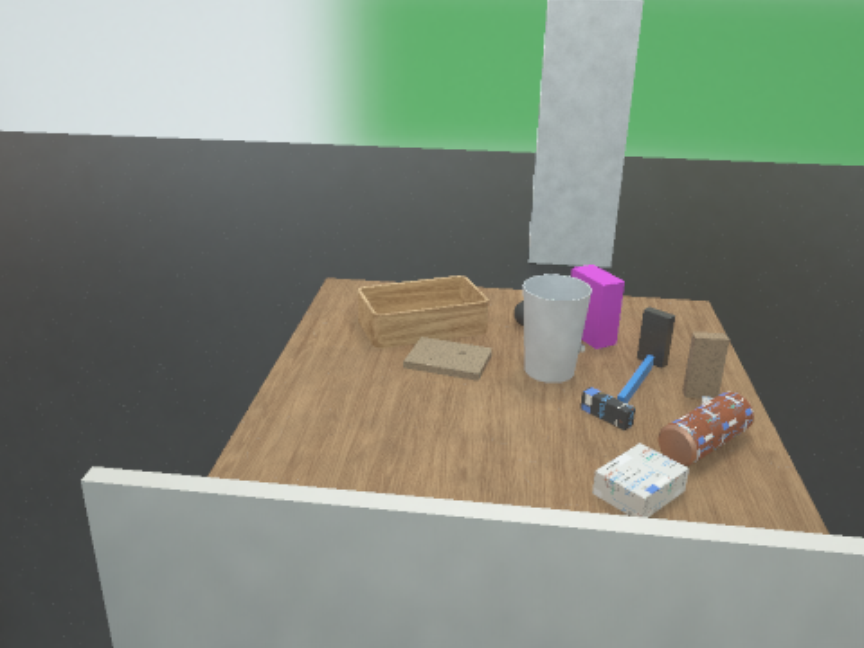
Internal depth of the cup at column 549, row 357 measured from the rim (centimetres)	13.1 centimetres
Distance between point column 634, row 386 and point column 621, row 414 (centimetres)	9.4 centimetres
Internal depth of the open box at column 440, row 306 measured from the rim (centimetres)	5.1 centimetres
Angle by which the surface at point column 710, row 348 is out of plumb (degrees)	2 degrees
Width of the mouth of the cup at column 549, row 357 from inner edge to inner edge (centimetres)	9.2 centimetres
